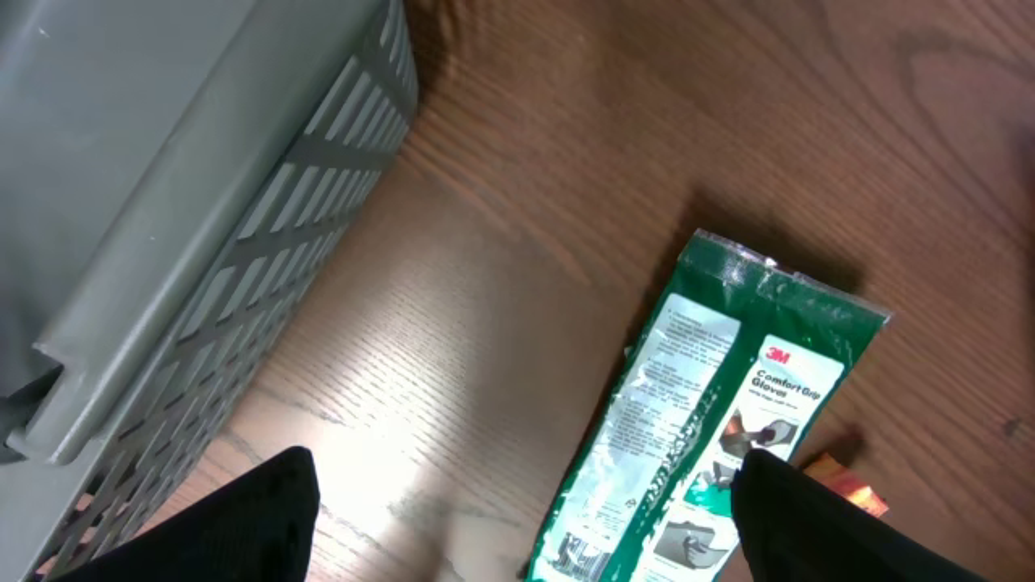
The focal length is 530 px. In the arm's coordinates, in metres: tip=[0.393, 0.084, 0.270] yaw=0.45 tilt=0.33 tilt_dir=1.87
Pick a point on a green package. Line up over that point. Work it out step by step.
Green package: at (756, 337)
Going straight down, the gripper lands at: (501, 287)
Gap right in the image ≈ 0.165 m
Gap up in the image ≈ -0.028 m
Image right, in the arm's axes = (cos(yaw), sin(yaw)) = (cos(0.45), sin(0.45)) = (0.900, 0.435)
Image up, in the arm's axes = (-sin(yaw), cos(yaw)) = (-0.435, 0.900)
Move = gap right * image right + gap up * image up = 0.165 * (0.900, 0.435) + (-0.028) * (-0.435, 0.900) = (0.161, 0.047) m
Target = tip + move = (0.393, 0.084) + (0.161, 0.047) = (0.554, 0.131) m
Distance to move = sqrt(0.161^2 + 0.047^2) = 0.168 m
Lined up before the move (within 0.02 m)? 0.168 >= 0.02, so no
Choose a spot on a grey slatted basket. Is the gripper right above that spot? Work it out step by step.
Grey slatted basket: at (114, 442)
Going straight down, the gripper lands at: (501, 287)
Gap right in the image ≈ -0.126 m
Gap up in the image ≈ -0.025 m
Image right, in the arm's axes = (cos(yaw), sin(yaw)) = (cos(0.45), sin(0.45)) = (0.900, 0.435)
Image up, in the arm's axes = (-sin(yaw), cos(yaw)) = (-0.435, 0.900)
Move = gap right * image right + gap up * image up = -0.126 * (0.900, 0.435) + (-0.025) * (-0.435, 0.900) = (-0.103, -0.077) m
Target = tip + move = (0.393, 0.084) + (-0.103, -0.077) = (0.290, 0.007) m
Distance to move = sqrt((-0.103)^2 + (-0.077)^2) = 0.129 m
Lined up (within 0.02 m)? 0.129 >= 0.02, so no
